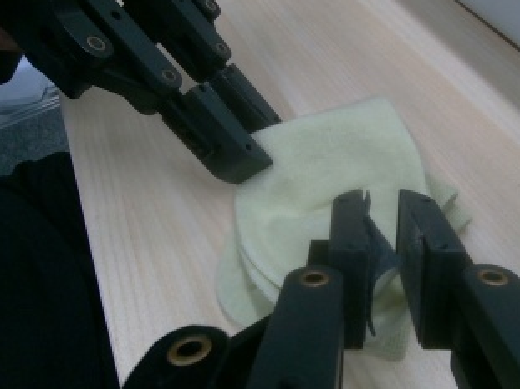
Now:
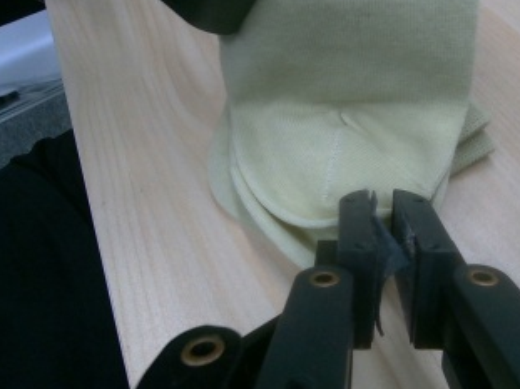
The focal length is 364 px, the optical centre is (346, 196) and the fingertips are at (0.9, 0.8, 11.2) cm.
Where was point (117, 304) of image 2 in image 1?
[110, 310]
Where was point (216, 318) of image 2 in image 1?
[201, 323]
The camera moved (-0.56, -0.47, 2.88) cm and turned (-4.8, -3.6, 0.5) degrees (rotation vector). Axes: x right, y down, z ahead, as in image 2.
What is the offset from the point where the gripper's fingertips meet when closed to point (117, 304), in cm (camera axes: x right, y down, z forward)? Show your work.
Match in image 1: (110, 310)
Lens distortion: small
With the camera's turn undone = (110, 310) rotated by (4.8, 3.6, -0.5) degrees = (147, 276)
Shift in x = 147 - 117 = 30 px
Pixels from centre = 147 - 346 = -199 px
Depth = (focal length · move right - pixels from centre · move ahead) / shift = (364 · (-0.56) - (-199) · 2.88) / 30 = (-203.84 - (-573.12)) / 30 = 369.28 / 30 = 12.3 cm
Right of the camera = (x - centre x) · depth / focal length = (117 - 346) · 12.3 / 364 = -7.7 cm
Down from the camera = (y - centre y) · depth / focal length = (304 - 196) · 12.3 / 364 = 3.6 cm
From the fingertips = (right, down, depth) - fingertips = (-7.7, 3.6, 12.3) - (0.9, 0.8, 11.2) = (-8.6, 2.8, 1.1) cm
Would closing now pinch that exact spot? no
